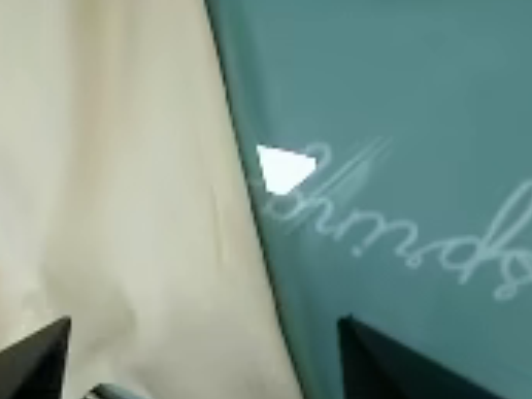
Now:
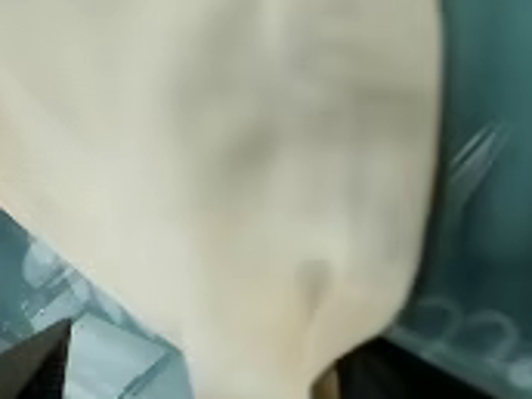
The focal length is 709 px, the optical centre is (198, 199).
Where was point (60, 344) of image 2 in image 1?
on the gripper
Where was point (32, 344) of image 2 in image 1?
on the gripper
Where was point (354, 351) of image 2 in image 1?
moved
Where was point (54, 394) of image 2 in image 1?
on the gripper
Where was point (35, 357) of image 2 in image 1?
on the gripper
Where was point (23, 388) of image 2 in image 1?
on the gripper
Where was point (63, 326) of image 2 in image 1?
on the gripper
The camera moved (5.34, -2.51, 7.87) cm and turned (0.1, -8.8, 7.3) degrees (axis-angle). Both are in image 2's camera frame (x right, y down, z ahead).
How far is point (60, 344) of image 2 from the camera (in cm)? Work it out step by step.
In image 1: it moves with the camera, so can't triangulate
Depth ≈ 17.9 cm
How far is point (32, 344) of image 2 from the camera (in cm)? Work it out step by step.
In image 1: it moves with the camera, so can't triangulate
Depth ≈ 17.3 cm
